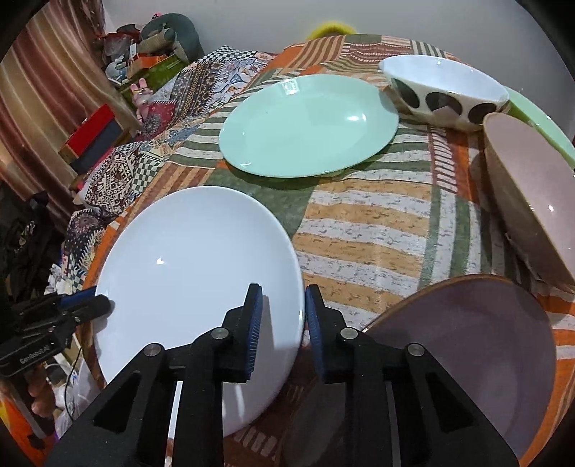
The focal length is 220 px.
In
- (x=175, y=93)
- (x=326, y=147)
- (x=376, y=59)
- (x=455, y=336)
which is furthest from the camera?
(x=175, y=93)

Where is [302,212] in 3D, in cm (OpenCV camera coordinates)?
(1.5, -1.8, 15.3)

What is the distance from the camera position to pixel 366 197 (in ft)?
0.452

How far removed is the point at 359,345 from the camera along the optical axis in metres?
0.069

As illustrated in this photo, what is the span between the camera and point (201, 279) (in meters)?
0.151

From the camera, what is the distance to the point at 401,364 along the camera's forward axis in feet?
0.202

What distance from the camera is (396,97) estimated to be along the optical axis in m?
0.189

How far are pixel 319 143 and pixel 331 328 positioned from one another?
157 millimetres

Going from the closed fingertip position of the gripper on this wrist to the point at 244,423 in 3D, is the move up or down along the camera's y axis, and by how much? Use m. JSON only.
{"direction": "down", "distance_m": 0.062}

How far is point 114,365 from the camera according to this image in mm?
122

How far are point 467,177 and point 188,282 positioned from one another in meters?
0.223

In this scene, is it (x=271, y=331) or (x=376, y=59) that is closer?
(x=271, y=331)

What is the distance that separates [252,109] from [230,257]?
18.8 centimetres

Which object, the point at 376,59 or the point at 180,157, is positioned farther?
the point at 376,59

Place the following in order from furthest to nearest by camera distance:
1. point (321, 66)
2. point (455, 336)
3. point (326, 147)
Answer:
point (321, 66)
point (326, 147)
point (455, 336)

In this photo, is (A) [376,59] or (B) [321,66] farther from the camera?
(A) [376,59]

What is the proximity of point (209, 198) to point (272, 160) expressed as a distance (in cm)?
6.2

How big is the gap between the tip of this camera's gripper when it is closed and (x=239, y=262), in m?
0.039

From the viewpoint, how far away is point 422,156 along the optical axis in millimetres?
135

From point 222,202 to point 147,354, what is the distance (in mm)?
122

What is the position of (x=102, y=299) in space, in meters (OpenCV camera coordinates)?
(-0.161, 0.054, 0.146)

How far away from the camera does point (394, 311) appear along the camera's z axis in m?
0.092

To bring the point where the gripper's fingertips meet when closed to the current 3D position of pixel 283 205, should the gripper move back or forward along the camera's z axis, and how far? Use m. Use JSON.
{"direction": "forward", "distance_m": 0.032}

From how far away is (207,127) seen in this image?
9.96 inches

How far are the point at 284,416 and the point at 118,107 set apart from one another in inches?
70.23

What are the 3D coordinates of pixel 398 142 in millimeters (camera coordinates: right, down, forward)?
(97, -80, 154)

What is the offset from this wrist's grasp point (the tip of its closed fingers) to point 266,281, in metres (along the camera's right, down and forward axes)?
(-0.010, -0.011, 0.001)
